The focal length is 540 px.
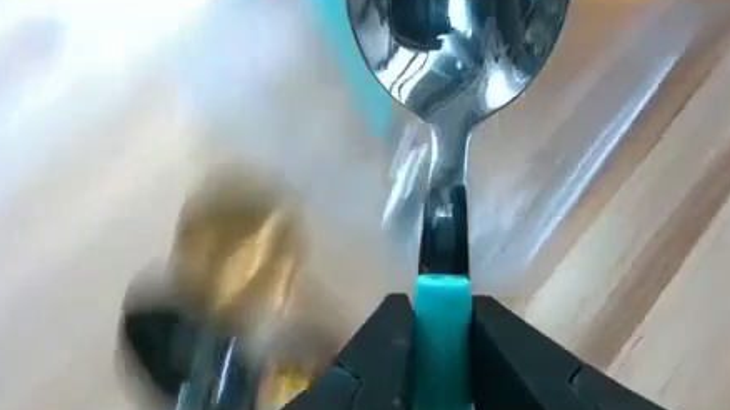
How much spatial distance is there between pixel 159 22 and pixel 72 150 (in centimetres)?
9.0

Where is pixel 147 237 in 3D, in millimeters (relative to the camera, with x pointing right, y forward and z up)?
(-104, 266, -16)

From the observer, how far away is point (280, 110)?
0.967 feet

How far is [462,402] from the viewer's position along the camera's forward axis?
90 millimetres

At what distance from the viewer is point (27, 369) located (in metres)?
0.24

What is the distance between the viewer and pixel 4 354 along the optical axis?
244mm

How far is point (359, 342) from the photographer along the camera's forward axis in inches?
3.17

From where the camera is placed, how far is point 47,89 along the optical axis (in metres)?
0.30

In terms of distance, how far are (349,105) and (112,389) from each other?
0.583 feet

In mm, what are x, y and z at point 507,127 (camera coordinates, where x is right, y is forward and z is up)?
(78, 291, 42)

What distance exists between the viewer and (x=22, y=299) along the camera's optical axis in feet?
0.83

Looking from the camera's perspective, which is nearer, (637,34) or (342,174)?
(342,174)

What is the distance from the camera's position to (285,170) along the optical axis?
0.28 metres

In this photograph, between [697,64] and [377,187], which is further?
[697,64]

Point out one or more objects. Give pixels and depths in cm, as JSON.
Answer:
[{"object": "teal-handled spoon", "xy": [445, 142], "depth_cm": 12.0}]

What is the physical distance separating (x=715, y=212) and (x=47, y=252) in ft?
1.10

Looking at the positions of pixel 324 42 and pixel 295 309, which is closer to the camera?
pixel 295 309

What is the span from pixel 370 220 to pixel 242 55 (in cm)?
12.3
